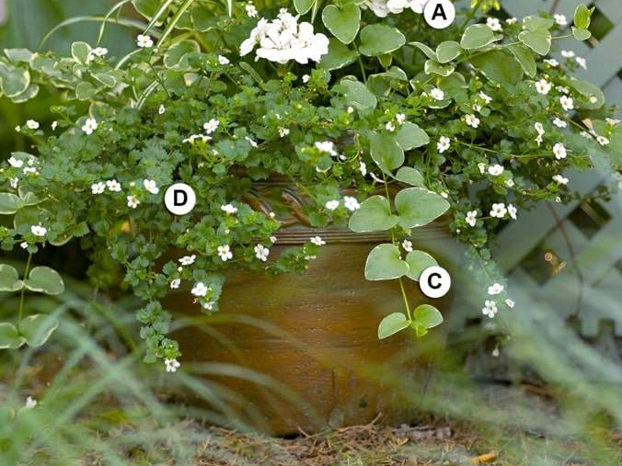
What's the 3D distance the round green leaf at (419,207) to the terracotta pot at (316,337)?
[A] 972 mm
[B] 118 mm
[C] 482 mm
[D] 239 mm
D
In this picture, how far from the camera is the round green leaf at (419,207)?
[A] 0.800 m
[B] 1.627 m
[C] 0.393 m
B
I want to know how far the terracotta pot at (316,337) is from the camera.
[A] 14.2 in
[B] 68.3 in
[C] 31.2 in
B
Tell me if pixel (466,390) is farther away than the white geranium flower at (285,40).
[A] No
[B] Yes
B
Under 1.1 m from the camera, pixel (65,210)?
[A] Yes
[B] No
B
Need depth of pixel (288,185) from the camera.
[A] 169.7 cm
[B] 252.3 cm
A
